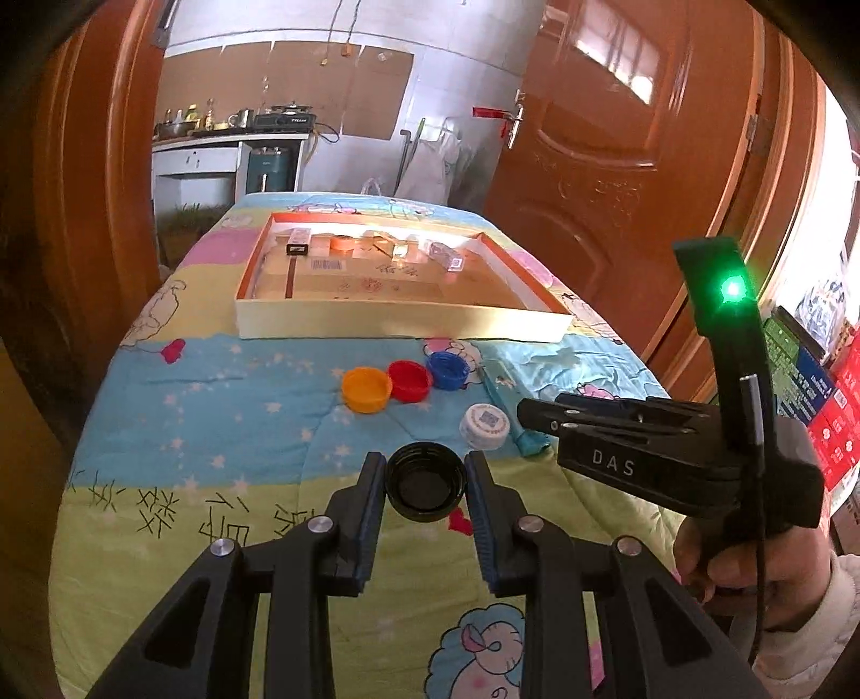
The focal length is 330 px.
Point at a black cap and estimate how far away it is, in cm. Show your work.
Pixel: (427, 487)
Edge pixels: (425, 523), (427, 441)
Span in the image = √((427 − 425)² + (523 − 441)²) = 82 px
Actual span ≈ 3.2 cm
Distance from the camera = focal length × actual span / span in the image = 330 × 3.2 / 82 = 12.9 cm
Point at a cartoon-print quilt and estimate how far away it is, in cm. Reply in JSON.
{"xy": [214, 421], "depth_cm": 16.0}
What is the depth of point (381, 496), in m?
0.100
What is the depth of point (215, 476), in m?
0.136
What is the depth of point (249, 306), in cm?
20.0
